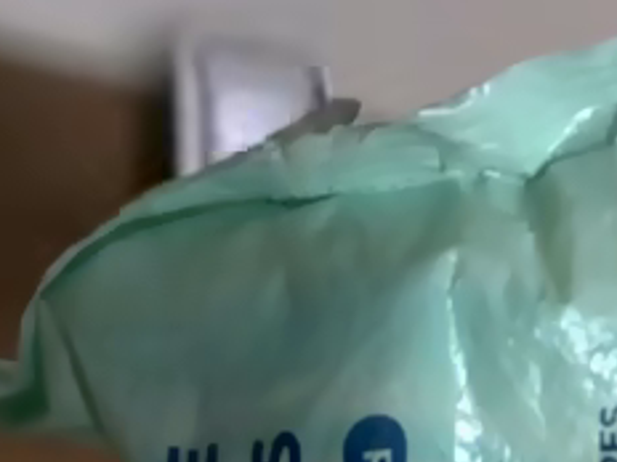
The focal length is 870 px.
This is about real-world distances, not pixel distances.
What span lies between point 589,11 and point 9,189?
33.5 cm

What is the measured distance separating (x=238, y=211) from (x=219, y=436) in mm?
20

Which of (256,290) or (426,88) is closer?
(256,290)

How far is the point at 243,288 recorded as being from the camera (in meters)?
0.07

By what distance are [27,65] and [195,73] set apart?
107 mm

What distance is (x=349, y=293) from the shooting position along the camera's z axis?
6.9 cm

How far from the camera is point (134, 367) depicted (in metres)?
0.07

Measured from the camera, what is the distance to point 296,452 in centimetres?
6.4

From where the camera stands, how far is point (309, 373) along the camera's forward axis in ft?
0.22

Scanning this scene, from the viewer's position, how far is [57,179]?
0.45 m

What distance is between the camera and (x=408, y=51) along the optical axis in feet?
1.73

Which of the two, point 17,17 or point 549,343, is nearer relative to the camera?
point 549,343

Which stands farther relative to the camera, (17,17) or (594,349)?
(17,17)

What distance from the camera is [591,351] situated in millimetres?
68

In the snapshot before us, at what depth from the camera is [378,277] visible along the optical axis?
0.07 metres

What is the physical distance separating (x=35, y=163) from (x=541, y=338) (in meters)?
0.41

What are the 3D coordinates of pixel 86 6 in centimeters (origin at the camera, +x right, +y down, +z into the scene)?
(-11.1, -11.4, 47.0)

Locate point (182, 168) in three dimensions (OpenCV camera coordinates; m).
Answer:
(-0.056, -0.028, 0.413)

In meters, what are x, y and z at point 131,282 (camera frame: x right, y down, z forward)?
(-0.015, 0.005, 0.076)

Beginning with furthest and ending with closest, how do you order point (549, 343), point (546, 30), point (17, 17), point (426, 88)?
1. point (426, 88)
2. point (546, 30)
3. point (17, 17)
4. point (549, 343)

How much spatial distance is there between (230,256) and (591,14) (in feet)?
1.60

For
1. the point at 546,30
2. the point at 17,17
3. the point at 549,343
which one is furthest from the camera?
the point at 546,30
